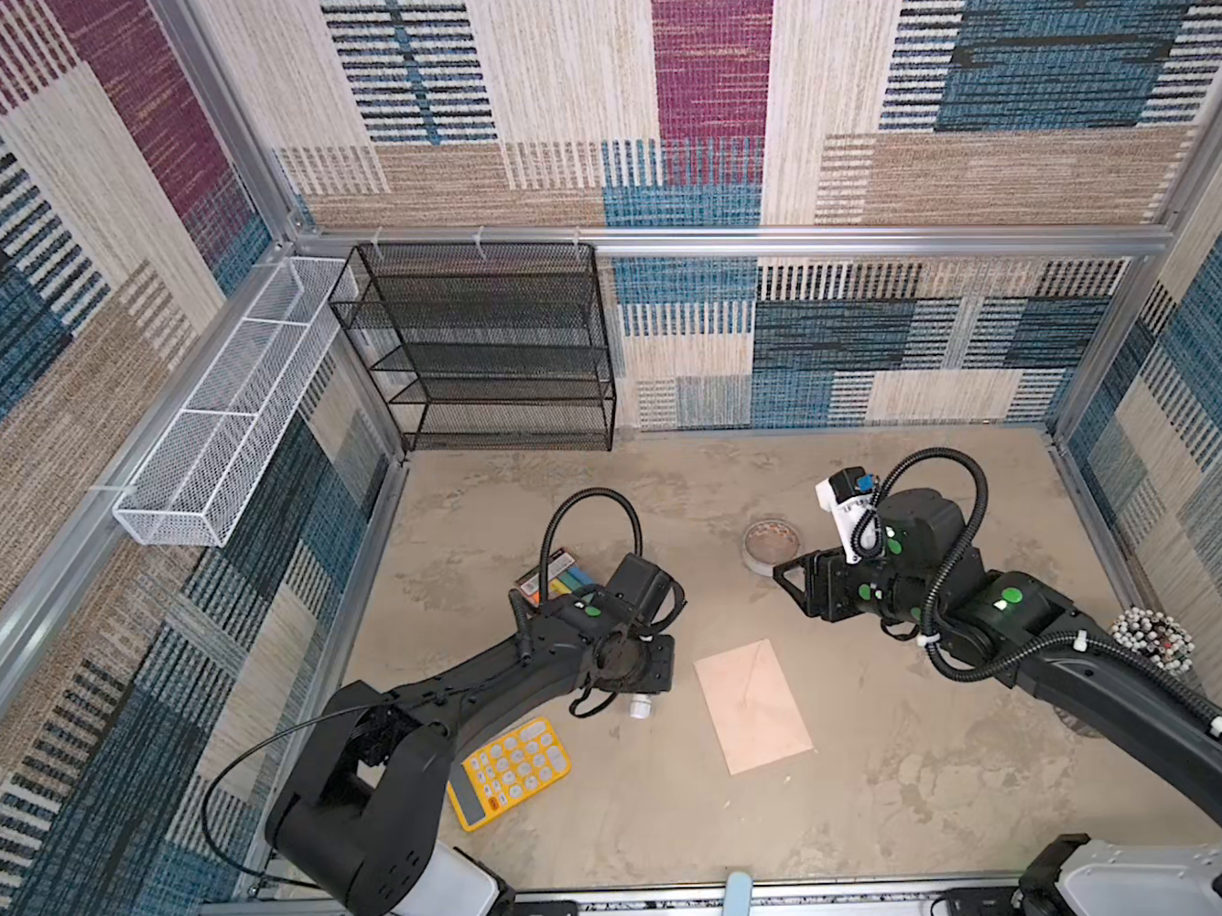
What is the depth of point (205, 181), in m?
0.80
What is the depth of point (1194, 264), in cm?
92.3
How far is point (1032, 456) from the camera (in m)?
1.20
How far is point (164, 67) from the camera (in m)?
0.74
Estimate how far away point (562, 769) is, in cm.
85.7
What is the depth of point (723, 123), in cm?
85.2
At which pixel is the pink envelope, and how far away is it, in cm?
(755, 713), 90.1 cm
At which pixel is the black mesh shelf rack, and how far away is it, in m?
(481, 345), 1.113 m
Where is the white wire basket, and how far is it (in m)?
(188, 490), 0.711 m
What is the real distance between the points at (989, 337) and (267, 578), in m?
1.11
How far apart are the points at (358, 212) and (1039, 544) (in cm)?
109.6
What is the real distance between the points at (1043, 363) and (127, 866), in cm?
136.0
